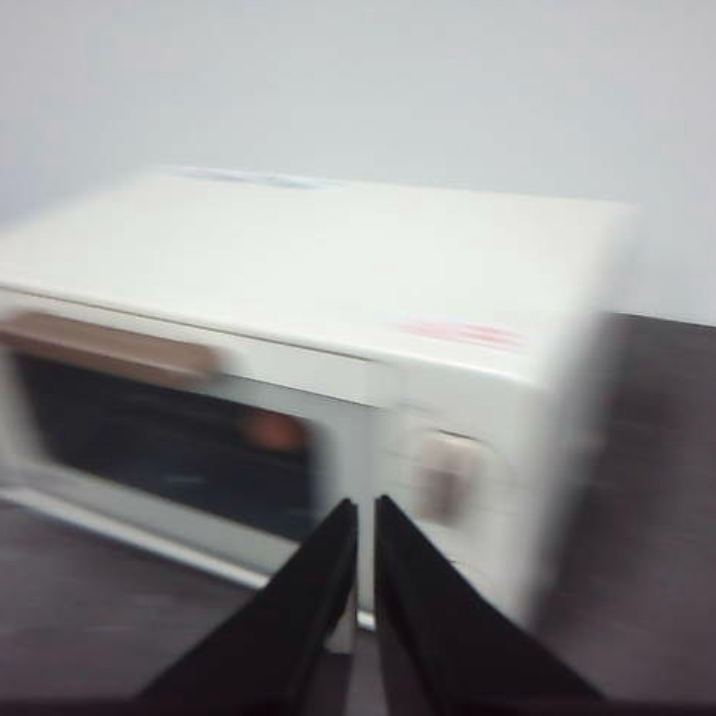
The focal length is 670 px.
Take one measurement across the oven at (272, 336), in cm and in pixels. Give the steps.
Actual span ≈ 27.4 cm
Opposite edges: (252, 585), (285, 177)
Span in the image = √((285 - 252)² + (585 - 177)²) = 409 px
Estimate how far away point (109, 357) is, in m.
0.31
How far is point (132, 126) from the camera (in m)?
0.79
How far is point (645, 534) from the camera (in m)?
0.45
